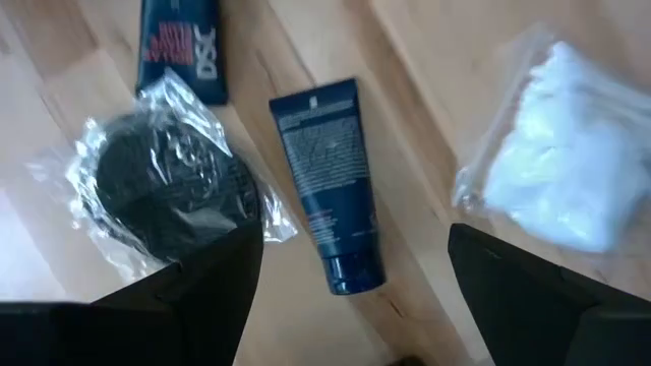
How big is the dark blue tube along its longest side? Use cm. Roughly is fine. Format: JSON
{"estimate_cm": 10}
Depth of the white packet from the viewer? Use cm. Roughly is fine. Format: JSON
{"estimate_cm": 15}
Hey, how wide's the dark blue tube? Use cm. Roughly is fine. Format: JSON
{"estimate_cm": 3}
